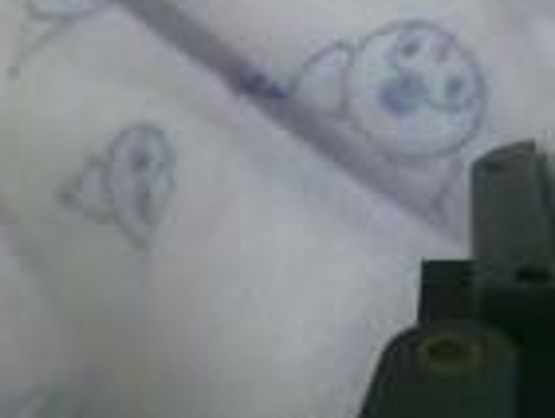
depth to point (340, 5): 132 millimetres
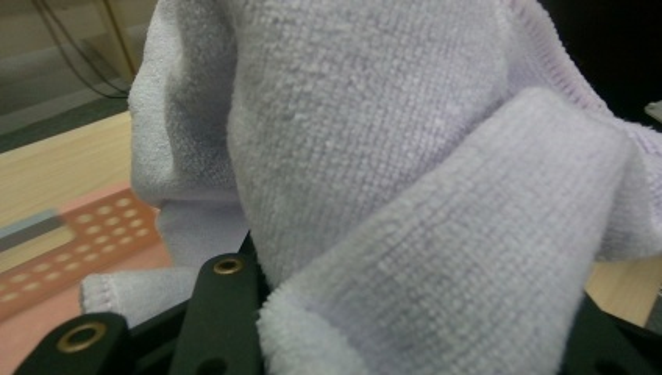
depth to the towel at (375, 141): 65 millimetres
